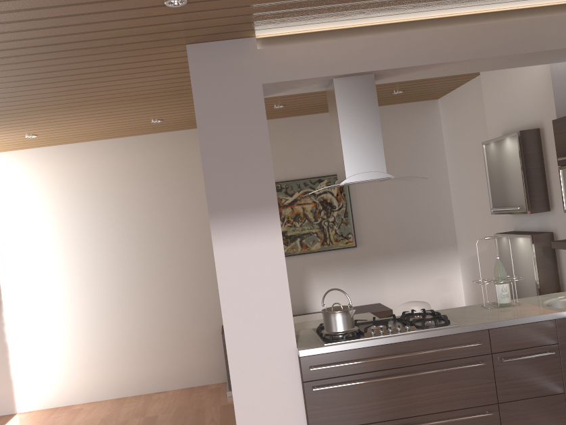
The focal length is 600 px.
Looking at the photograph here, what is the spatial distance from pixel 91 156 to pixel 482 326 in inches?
172

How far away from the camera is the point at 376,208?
6478 millimetres

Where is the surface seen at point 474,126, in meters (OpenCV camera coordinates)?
(1.82, -0.82, 5.76)

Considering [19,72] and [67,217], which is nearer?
[19,72]

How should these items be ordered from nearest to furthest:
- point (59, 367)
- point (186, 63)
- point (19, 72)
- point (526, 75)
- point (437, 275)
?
point (19, 72) < point (186, 63) < point (526, 75) < point (59, 367) < point (437, 275)

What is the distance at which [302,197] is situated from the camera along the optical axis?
6.39 m

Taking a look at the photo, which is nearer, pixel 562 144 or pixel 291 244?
pixel 562 144

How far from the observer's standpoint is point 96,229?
6191mm

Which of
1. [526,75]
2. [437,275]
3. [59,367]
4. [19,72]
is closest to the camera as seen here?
[19,72]

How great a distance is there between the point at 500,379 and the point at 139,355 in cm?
393

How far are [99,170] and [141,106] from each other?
1.62 meters

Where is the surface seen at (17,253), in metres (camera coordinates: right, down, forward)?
(-2.75, 0.42, 6.11)

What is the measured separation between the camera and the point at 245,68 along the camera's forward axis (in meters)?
3.42

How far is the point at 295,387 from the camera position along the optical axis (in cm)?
342

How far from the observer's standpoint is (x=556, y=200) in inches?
167

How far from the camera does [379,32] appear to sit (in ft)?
11.6

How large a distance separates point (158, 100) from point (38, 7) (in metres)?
2.17

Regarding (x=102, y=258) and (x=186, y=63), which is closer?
(x=186, y=63)

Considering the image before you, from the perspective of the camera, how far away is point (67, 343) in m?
6.14

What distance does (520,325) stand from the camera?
3469 mm

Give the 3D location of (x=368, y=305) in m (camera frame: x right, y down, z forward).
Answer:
(0.90, 0.99, 6.33)

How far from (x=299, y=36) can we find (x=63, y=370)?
14.6 ft

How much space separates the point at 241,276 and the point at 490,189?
2478 mm
